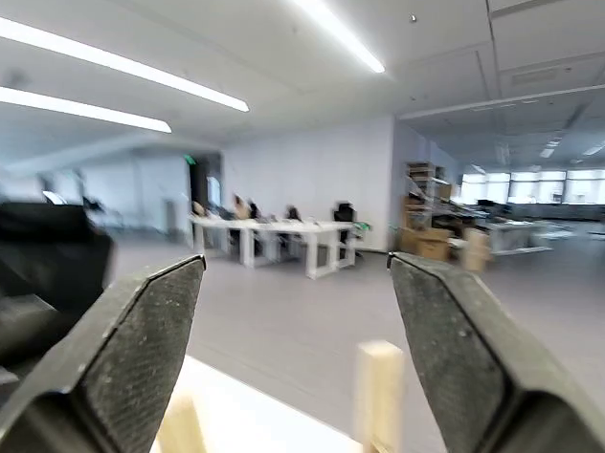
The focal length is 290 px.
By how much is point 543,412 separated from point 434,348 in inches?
0.97

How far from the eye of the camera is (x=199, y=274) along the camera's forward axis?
3.83 inches

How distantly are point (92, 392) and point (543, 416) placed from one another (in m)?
0.08

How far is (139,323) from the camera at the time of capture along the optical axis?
0.06 m

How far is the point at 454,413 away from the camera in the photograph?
0.205 ft

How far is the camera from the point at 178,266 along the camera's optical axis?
0.265ft

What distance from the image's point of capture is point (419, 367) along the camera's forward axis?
0.08m

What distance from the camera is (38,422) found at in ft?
0.14

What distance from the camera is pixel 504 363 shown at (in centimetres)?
5.1

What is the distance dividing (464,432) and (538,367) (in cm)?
2.3

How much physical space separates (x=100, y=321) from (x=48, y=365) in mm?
11

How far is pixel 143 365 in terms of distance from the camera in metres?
0.06

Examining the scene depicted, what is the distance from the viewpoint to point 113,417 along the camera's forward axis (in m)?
0.05

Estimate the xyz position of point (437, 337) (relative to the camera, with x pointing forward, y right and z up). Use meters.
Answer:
(0.068, 0.032, -0.026)

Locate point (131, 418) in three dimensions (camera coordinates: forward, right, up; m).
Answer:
(0.058, -0.036, -0.040)

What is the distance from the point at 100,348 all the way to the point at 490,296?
80 mm

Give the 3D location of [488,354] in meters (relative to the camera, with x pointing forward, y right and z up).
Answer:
(0.055, 0.035, -0.024)

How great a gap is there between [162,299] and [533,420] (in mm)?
79
